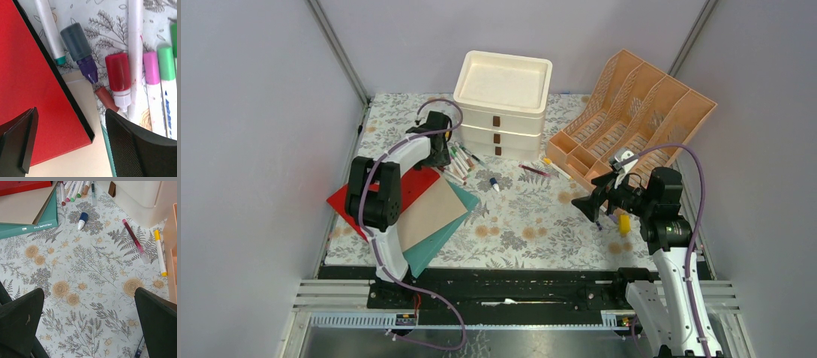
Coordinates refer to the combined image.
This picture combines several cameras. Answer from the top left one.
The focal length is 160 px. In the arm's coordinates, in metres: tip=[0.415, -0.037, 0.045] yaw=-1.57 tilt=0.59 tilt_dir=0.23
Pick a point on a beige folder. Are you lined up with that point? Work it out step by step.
Beige folder: at (78, 158)
Spot straight below the gripper: (70, 109)
Gap right in the image ≈ 0.006 m
Gap up in the image ≈ -0.070 m
Image right, in the arm's axes = (cos(yaw), sin(yaw)) = (cos(-1.57), sin(-1.57)) = (0.001, -1.000)
Image up, in the arm's axes = (-sin(yaw), cos(yaw)) = (1.000, 0.001)
Move = gap right · image right + gap up · image up = 0.006 · (0.001, -1.000) + (-0.070) · (1.000, 0.001) = (-0.070, -0.006) m
Target = tip + move = (0.415, -0.037) + (-0.070, -0.006) = (0.345, -0.043) m
Distance to move = √((-0.070)² + (-0.006)²) = 0.070 m
Lined up (within 0.02 m)? 0.070 ≥ 0.02, so no
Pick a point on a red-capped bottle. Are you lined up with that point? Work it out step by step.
Red-capped bottle: at (118, 74)
Spot straight below the gripper: (70, 109)
Gap right in the image ≈ 0.042 m
Gap up in the image ≈ 0.033 m
Image right, in the arm's axes = (cos(yaw), sin(yaw)) = (cos(-1.57), sin(-1.57)) = (0.001, -1.000)
Image up, in the arm's axes = (-sin(yaw), cos(yaw)) = (1.000, 0.001)
Move = gap right · image right + gap up · image up = 0.042 · (0.001, -1.000) + 0.033 · (1.000, 0.001) = (0.033, -0.042) m
Target = tip + move = (0.415, -0.037) + (0.033, -0.042) = (0.448, -0.079) m
Distance to move = √(0.033² + (-0.042)²) = 0.053 m
Lined up (within 0.02 m)? 0.053 ≥ 0.02, so no
